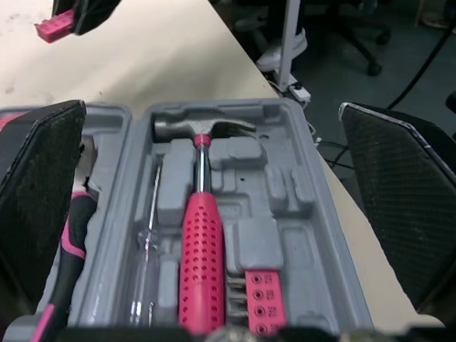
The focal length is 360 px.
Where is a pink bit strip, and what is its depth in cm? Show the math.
Location: (259, 292)
Edges: (247, 302), (282, 299)
Span in the image = √((282 − 247)² + (302 − 299)²) = 35 px
True span ≈ 1.6 cm
Distance from the camera = focal length × true span ÷ span in the image = 360 × 1.6 ÷ 35 = 16.5 cm
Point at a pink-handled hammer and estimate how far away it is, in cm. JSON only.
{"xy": [203, 241], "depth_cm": 18.3}
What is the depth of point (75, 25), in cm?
25.4
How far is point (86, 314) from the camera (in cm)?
15.7
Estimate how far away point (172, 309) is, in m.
0.167
